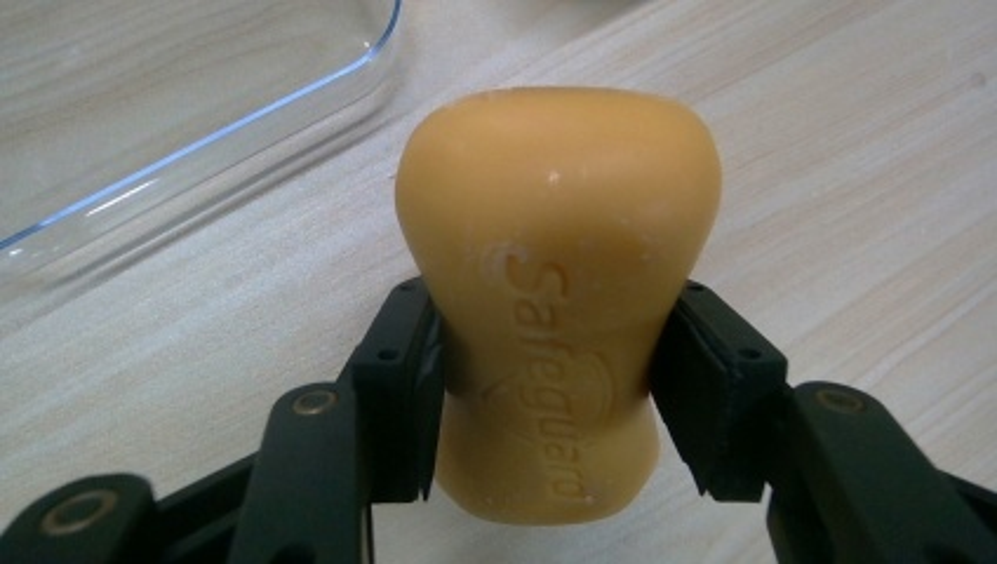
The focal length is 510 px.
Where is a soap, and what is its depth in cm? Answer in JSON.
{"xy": [558, 179], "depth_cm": 6.9}
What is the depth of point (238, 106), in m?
0.14
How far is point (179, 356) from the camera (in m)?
0.14
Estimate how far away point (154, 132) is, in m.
0.13
